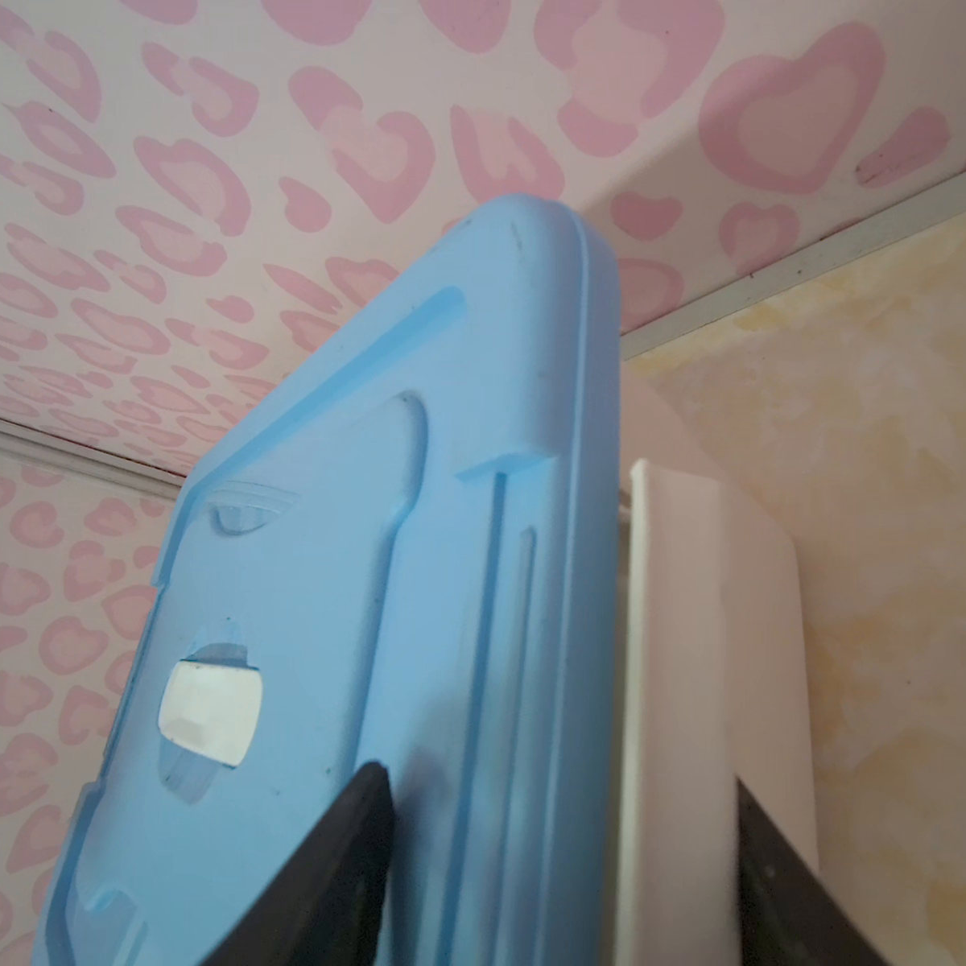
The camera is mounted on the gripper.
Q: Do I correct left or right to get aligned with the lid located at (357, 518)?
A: left
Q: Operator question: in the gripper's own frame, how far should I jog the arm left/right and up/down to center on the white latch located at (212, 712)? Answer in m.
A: left: 0.101, then down: 0.049
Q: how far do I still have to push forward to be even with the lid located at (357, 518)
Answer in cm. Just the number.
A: 5.8
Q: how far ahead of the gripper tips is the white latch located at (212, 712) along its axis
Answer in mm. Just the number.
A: 61
